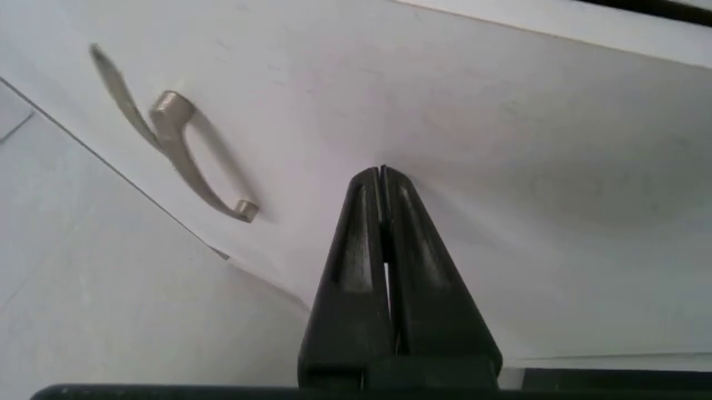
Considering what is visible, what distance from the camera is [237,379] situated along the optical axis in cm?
74.2

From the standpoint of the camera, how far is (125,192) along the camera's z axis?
927mm

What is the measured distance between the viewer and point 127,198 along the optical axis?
0.923 m

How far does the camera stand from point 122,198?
92.2 centimetres

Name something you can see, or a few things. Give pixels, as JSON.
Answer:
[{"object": "handle", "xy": [178, 133]}]

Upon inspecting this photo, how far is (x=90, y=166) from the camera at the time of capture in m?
0.963

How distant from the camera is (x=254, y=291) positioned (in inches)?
32.28
